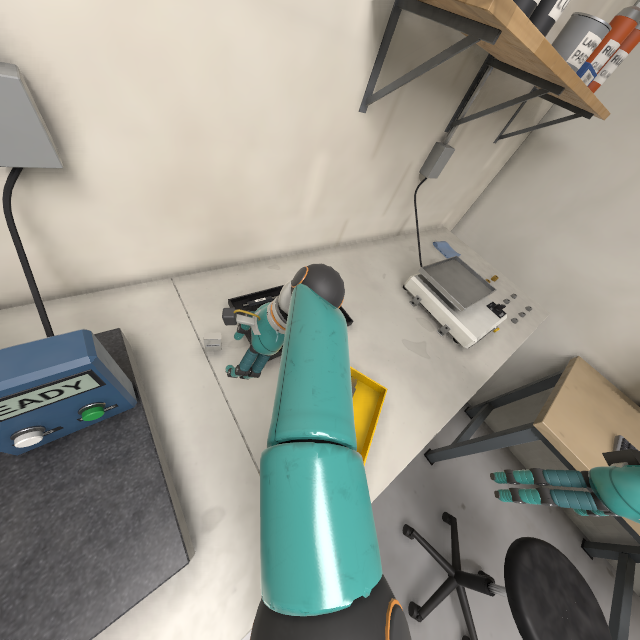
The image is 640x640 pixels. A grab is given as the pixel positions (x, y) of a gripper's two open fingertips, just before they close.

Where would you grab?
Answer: [[197, 342], [228, 344]]

